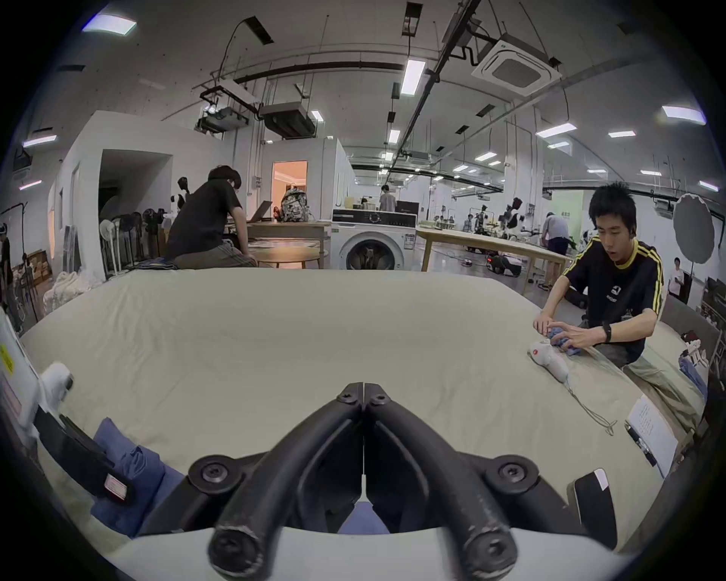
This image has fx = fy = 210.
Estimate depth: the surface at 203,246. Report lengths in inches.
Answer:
It's roughly 36.1 in from the lens.
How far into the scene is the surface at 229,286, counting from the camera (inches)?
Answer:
It's 27.9 in away.
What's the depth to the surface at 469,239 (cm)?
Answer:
It's 143.2 cm away.
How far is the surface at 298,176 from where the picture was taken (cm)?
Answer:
About 598.1 cm.
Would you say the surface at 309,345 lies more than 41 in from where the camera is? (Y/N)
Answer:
N
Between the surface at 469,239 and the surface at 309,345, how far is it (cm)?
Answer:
They're about 143.3 cm apart.
